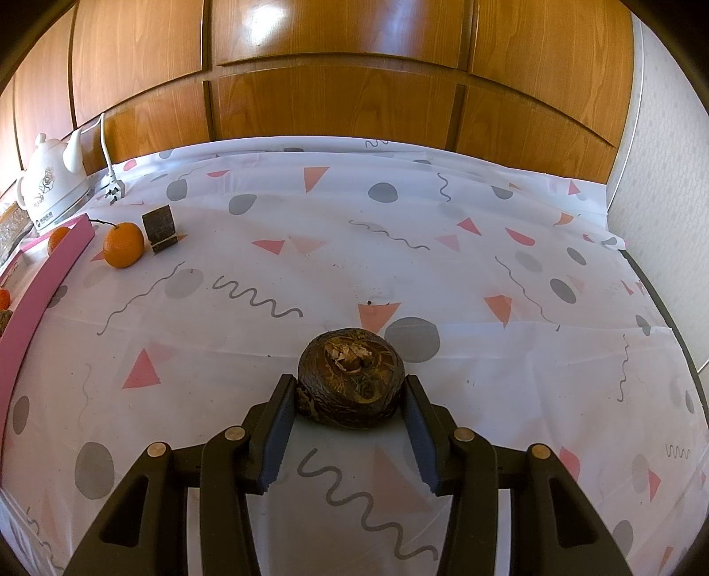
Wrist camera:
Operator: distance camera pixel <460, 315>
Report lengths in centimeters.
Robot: Roughly 15.8 cm.
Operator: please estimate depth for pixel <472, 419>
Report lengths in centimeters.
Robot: Roughly 11.2 cm.
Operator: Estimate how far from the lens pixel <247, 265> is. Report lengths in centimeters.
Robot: Roughly 18.0 cm.
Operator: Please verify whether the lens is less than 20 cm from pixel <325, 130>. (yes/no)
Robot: No.
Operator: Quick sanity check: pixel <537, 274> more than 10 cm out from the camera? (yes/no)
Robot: Yes.
